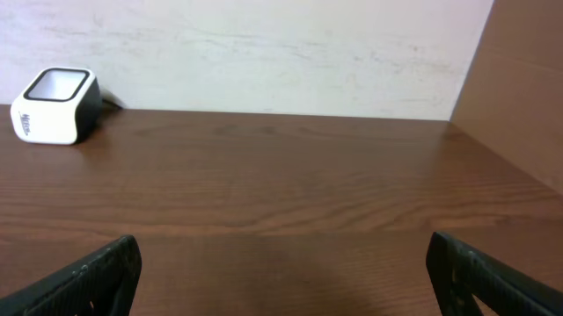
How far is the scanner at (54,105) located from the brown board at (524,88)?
Roughly 78.7cm.

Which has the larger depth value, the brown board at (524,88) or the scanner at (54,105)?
The brown board.

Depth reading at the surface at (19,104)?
Roughly 40.5cm.

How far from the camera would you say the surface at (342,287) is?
Roughly 27.0cm.

